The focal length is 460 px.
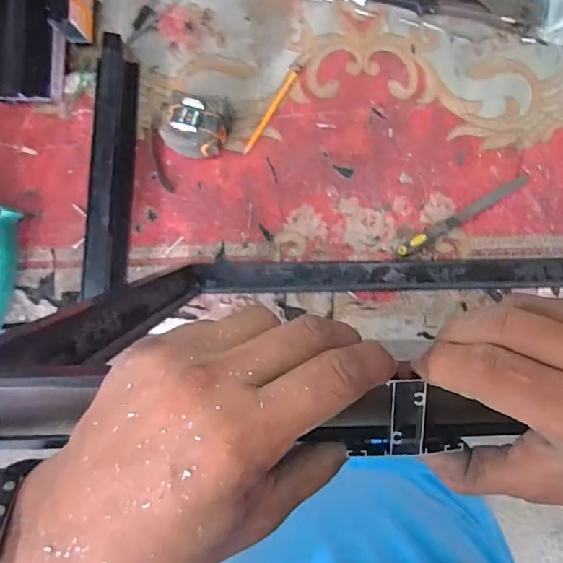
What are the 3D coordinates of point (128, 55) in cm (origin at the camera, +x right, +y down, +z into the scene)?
(-20.7, -31.9, 70.5)

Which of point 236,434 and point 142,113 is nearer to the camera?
point 236,434

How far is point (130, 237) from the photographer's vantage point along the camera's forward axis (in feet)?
2.207

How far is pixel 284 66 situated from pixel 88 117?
0.281 metres

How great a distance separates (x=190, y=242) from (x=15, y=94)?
294mm

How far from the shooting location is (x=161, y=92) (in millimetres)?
699

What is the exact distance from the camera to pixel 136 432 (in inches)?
7.07

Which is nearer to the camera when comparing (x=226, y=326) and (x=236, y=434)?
(x=236, y=434)

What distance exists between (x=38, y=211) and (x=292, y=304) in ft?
1.219

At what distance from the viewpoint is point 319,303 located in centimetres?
63.6

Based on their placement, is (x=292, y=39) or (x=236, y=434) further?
(x=292, y=39)

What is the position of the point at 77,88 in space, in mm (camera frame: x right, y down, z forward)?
(-272, -266, 702)

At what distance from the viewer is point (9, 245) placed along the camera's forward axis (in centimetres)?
65.6

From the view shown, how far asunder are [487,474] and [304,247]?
1.571 ft

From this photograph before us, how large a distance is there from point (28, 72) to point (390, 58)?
19.20 inches

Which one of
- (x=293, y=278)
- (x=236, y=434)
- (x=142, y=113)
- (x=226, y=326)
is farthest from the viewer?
(x=142, y=113)

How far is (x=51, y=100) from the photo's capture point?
68.9 cm

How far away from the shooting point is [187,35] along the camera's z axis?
0.710m

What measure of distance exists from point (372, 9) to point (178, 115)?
1.102 ft

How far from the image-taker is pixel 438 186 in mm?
642

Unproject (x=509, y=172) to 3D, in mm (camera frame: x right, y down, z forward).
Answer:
(341, -164, 641)

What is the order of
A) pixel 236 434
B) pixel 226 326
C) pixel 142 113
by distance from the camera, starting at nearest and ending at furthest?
1. pixel 236 434
2. pixel 226 326
3. pixel 142 113

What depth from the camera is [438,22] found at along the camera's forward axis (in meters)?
0.667
